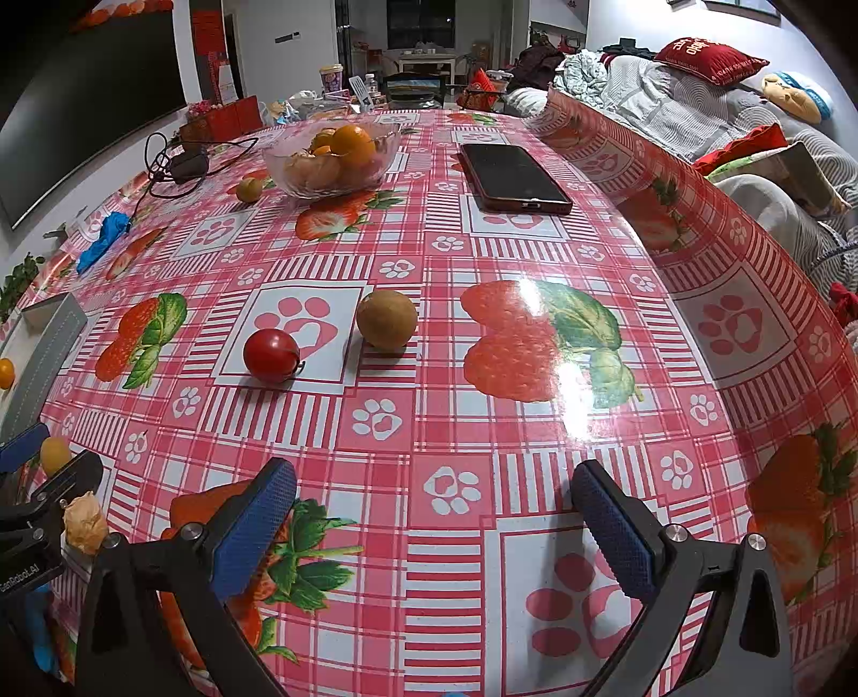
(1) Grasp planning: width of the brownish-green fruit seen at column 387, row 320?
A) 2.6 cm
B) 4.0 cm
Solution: A
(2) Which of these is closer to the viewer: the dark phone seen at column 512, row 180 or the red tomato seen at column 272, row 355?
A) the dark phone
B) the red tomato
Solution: B
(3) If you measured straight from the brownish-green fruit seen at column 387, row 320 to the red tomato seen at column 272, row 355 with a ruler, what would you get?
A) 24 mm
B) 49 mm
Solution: B
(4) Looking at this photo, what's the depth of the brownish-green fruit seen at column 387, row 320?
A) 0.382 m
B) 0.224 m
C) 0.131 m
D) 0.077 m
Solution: C
